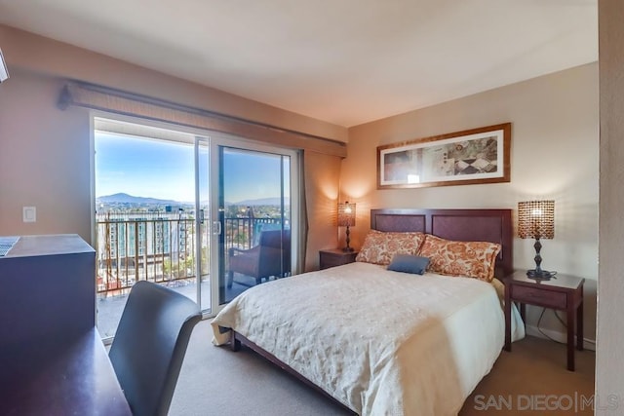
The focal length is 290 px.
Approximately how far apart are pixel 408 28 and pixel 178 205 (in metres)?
3.66

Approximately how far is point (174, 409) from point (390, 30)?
2822 mm

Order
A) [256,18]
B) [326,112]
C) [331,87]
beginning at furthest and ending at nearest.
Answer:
[326,112] → [331,87] → [256,18]

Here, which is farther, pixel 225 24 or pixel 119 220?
pixel 119 220

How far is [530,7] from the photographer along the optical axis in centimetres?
180

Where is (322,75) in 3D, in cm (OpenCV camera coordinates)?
(10, -124, 275)

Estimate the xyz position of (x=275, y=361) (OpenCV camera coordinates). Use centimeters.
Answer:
(-25, 107, 205)

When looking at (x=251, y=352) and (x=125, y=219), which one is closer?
(x=251, y=352)

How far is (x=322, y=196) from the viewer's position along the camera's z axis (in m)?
4.13

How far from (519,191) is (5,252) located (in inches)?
143

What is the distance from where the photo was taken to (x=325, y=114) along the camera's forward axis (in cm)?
384

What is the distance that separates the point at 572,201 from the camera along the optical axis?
2590 mm

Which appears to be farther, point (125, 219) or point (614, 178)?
point (125, 219)

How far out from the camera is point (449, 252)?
116 inches

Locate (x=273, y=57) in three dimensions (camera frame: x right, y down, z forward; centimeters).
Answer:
(-32, -124, 243)

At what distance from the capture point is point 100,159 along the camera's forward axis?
2.79 m

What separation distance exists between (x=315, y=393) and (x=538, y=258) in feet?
7.21

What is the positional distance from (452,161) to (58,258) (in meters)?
3.44

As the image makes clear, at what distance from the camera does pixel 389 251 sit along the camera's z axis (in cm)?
337

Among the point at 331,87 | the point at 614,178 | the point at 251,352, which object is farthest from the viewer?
the point at 331,87

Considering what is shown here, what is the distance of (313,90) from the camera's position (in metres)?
3.08

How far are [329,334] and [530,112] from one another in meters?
2.81

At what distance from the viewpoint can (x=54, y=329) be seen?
1041 mm
